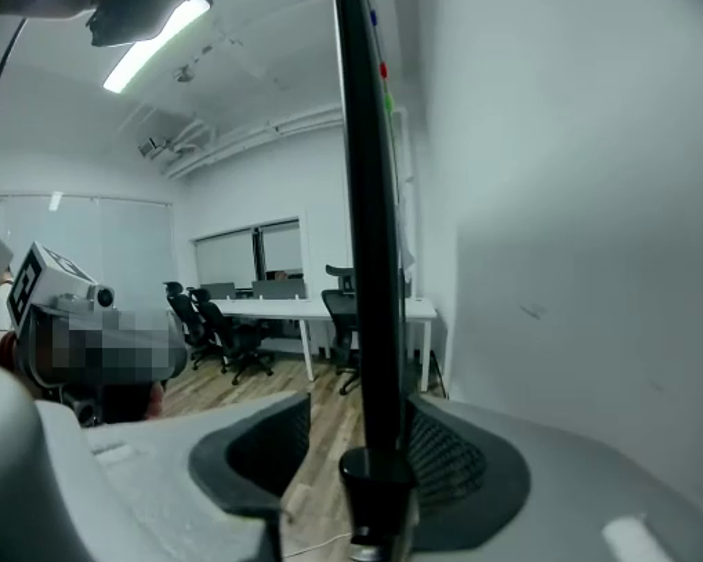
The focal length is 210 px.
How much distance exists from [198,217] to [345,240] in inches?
95.57

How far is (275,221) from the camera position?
2494 mm

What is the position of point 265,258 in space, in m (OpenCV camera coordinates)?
(-1.173, -0.312, 2.751)

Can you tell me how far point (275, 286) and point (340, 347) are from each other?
4.287 ft

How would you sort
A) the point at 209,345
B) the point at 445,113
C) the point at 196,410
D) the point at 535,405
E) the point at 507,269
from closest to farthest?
the point at 535,405 → the point at 507,269 → the point at 445,113 → the point at 196,410 → the point at 209,345

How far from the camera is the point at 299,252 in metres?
2.595

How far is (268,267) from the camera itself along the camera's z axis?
9.012ft

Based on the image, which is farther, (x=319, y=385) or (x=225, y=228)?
(x=225, y=228)

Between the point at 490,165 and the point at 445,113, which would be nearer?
the point at 490,165

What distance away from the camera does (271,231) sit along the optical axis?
2655mm

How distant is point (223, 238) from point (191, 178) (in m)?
1.208

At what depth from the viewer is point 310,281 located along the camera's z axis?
8.151 feet

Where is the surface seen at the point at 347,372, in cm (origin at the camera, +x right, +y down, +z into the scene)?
(-4.7, 98.6, 212.9)

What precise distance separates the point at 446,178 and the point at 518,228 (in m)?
1.055

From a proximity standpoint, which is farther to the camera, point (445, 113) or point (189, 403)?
point (189, 403)

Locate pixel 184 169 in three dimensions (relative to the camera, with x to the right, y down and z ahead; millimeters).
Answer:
(-2387, -1641, 2362)

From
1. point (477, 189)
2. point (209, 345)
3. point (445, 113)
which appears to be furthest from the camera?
point (209, 345)

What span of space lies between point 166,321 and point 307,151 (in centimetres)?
305.3

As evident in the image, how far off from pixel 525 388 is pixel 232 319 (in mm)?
2532

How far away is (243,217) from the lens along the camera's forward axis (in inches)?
101.91

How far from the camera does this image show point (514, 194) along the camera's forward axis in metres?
0.543

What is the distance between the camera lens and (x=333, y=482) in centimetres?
89.9

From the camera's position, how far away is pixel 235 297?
273.7 centimetres
